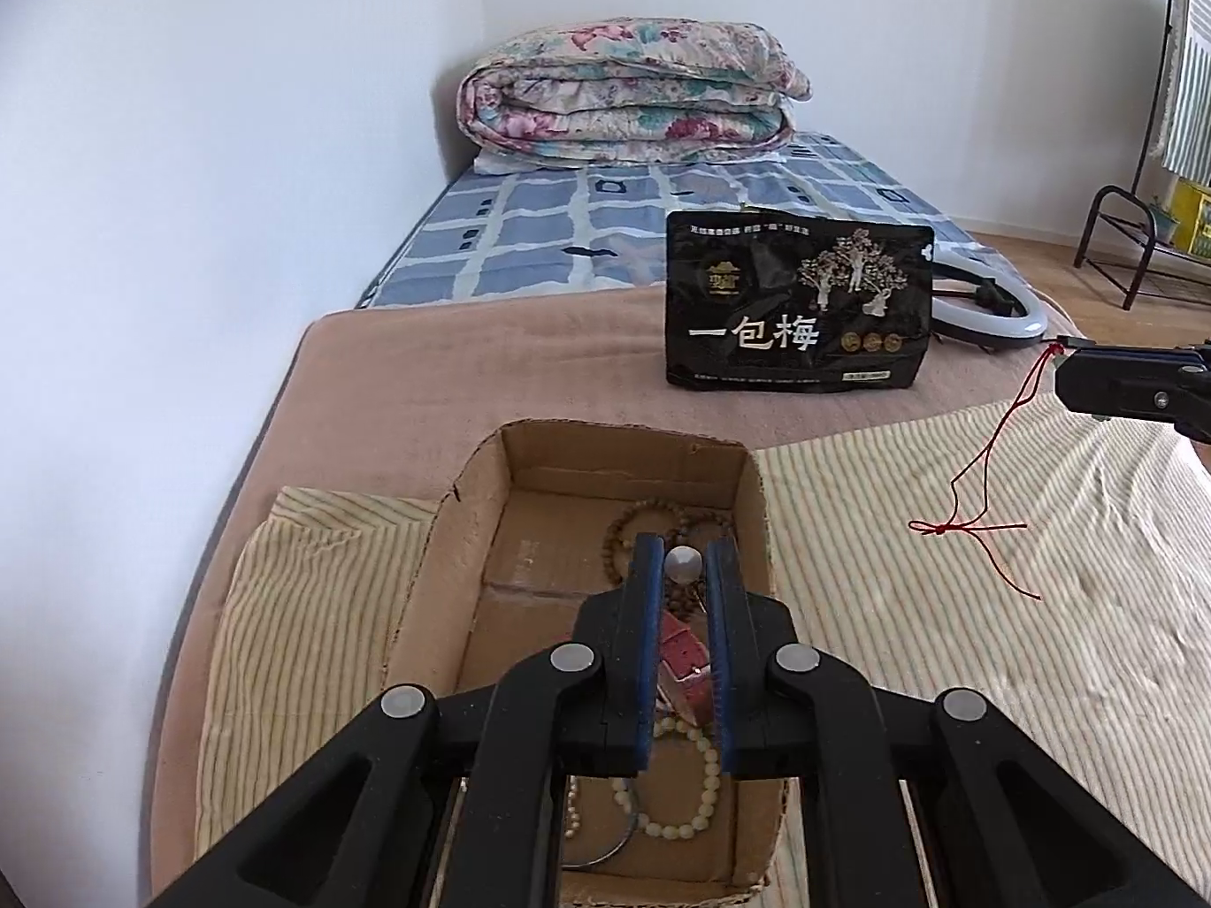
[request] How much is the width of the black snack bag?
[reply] 15.0 cm
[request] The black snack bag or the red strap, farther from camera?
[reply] The black snack bag
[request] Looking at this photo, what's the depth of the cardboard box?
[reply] 30.3 cm
